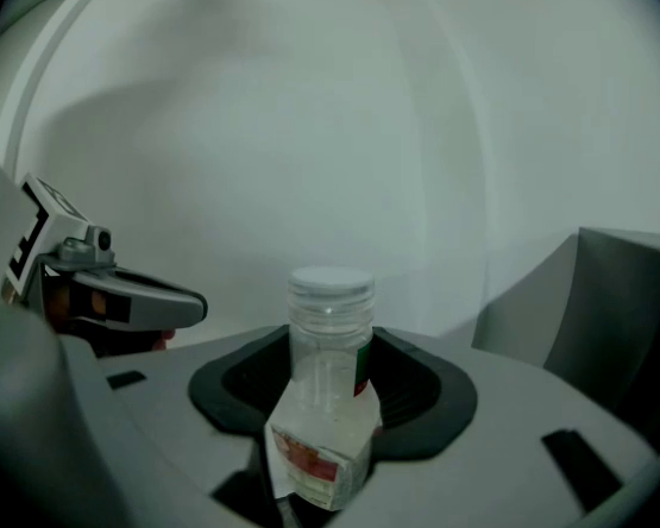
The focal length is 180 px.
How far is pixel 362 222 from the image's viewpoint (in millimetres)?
336

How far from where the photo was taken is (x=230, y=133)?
0.675 ft

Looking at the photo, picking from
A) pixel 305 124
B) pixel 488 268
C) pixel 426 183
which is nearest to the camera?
pixel 305 124

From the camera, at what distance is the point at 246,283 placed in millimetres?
263

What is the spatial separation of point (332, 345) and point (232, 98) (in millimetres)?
346

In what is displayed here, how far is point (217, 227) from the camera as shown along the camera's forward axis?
22.9 cm

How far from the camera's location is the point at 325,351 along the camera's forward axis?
0.255 ft

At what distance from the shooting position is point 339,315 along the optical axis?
75 millimetres

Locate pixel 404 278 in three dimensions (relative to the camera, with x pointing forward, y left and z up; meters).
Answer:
(0.414, -0.179, -0.038)

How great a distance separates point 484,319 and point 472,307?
8.2 cm

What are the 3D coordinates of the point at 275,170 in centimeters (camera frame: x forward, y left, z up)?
(24.8, 8.6, 14.2)

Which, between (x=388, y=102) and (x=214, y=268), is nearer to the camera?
(x=214, y=268)

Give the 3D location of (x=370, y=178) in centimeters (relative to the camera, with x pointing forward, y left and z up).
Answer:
(32.5, -8.0, 16.8)

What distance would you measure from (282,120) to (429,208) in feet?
1.188

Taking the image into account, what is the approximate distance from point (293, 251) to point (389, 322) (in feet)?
0.955

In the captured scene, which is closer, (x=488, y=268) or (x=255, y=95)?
(x=255, y=95)

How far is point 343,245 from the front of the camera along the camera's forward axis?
12.82 inches

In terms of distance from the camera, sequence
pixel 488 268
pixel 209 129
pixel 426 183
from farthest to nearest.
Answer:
1. pixel 426 183
2. pixel 488 268
3. pixel 209 129

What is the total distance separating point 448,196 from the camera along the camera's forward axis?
328mm

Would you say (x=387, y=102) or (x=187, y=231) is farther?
(x=387, y=102)

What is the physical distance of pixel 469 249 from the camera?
312 mm

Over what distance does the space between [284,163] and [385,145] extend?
22.8 cm

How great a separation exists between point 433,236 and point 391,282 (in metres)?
0.148
